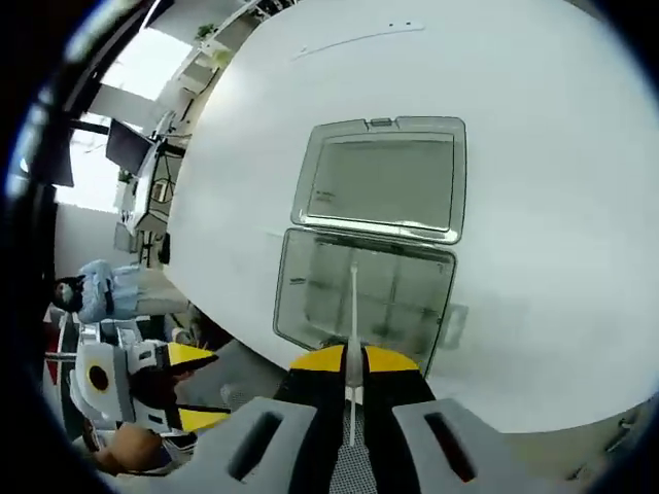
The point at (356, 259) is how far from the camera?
approximately 22.9cm

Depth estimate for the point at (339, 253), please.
approximately 23.9cm

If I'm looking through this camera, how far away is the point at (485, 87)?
approximately 16.8cm

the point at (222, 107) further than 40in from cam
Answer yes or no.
no

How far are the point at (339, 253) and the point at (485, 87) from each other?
approximately 27.9cm

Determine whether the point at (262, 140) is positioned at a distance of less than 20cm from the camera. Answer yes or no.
no

